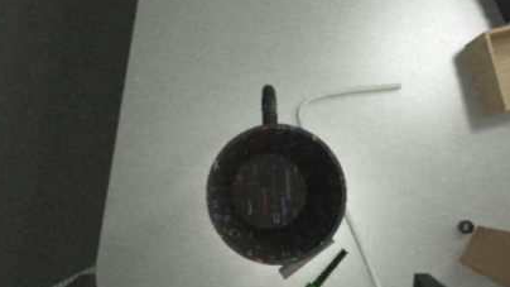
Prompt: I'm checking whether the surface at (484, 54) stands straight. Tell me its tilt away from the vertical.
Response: 1°

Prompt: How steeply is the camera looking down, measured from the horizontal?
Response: 84°

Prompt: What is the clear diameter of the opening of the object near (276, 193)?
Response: 92 mm

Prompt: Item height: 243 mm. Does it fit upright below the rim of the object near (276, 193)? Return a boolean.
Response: False

